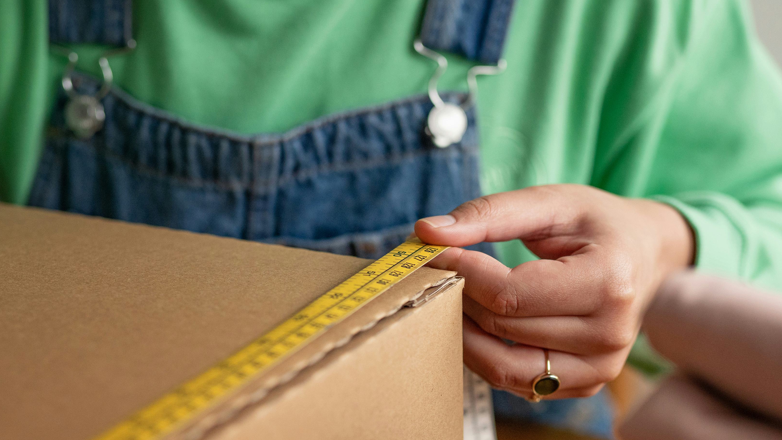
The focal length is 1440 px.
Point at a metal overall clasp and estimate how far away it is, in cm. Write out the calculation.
Position in the image: (450, 112)
Endpoints: (442, 148), (447, 59)
Span in pixels = √((447 - 442)² + (148 - 59)²) = 89 px
Real span ≈ 5.0 cm
Distance from the camera = focal length × real span / span in pixels = 1440 × 5.0 / 89 = 80.9 cm
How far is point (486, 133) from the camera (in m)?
0.848
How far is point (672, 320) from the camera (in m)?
0.445
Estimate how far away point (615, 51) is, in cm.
83.1
